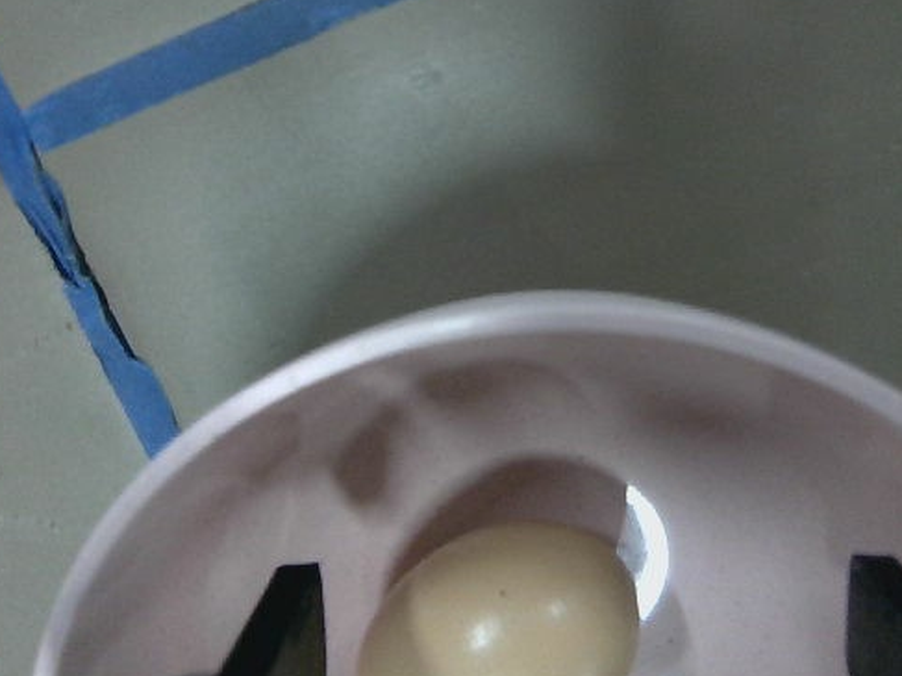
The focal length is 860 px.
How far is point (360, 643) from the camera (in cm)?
17.7
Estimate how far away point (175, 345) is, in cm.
17.8
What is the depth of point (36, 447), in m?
0.184
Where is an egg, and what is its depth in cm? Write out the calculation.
Pixel: (513, 623)
Opposite edges: (375, 619), (638, 619)
Size in the image = 638 - 375 = 263 px
Real size ≈ 4.9 cm
Depth = focal length · real size / size in the image = 860 · 4.9 / 263 = 16.0 cm
